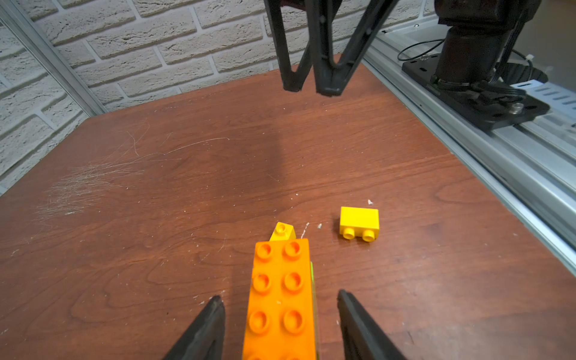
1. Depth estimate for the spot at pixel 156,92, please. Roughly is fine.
21 in
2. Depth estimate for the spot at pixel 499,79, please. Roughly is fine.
11 in
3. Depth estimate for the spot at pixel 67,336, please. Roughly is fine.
7 in
